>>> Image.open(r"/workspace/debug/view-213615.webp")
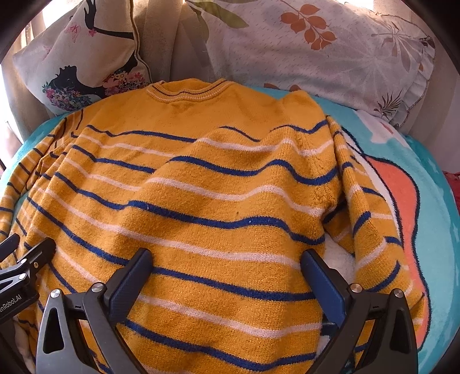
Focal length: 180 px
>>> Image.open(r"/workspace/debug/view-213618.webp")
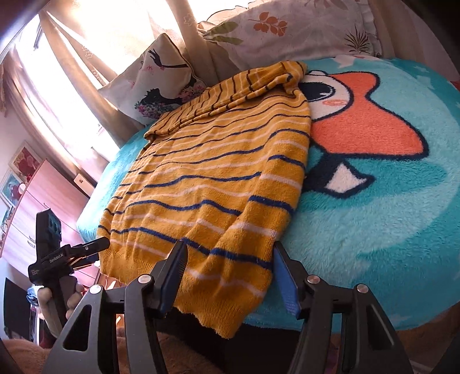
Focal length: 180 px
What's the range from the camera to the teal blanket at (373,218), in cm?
9.2

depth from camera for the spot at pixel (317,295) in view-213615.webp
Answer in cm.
7.7

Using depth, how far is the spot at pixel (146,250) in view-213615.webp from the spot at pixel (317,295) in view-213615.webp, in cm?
10.4

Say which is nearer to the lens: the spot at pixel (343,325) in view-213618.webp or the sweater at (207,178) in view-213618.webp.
spot at pixel (343,325) in view-213618.webp

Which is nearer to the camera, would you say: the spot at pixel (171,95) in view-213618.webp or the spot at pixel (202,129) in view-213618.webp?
spot at pixel (202,129) in view-213618.webp

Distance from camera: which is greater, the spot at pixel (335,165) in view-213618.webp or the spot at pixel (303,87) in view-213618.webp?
spot at pixel (303,87) in view-213618.webp

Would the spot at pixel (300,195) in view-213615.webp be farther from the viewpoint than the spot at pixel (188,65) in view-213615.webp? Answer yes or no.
No

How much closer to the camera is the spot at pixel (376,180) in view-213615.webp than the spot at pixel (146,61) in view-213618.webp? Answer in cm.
21.0

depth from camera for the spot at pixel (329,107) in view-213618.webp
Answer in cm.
18.6

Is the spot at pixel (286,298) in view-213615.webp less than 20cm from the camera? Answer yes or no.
Yes

